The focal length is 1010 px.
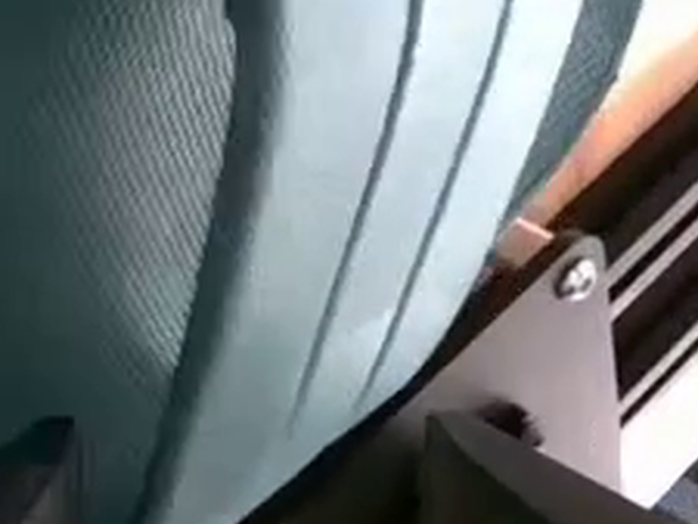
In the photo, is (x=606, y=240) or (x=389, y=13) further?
(x=606, y=240)

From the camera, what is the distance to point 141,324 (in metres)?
0.11

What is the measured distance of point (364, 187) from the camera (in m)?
0.11

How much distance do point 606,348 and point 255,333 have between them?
160mm

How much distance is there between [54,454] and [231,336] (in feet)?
0.08

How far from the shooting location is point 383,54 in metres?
0.10

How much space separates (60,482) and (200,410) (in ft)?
0.09

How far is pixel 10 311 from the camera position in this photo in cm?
11.2

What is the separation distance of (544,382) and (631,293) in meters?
0.04

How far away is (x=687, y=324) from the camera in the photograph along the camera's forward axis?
29.0 cm

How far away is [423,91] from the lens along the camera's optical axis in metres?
0.11

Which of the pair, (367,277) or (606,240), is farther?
(606,240)

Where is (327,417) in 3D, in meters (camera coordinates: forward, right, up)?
(0.132, -0.003, -0.020)

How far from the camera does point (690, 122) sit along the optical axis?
271mm

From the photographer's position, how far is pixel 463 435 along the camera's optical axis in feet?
0.33

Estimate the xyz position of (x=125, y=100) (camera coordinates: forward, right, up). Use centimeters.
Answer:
(10.3, -2.3, 1.7)

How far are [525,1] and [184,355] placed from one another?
53mm

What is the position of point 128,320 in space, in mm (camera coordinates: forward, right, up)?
(114, -26, -7)

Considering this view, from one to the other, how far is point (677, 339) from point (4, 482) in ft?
0.78

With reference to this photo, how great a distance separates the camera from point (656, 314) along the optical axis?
285 millimetres
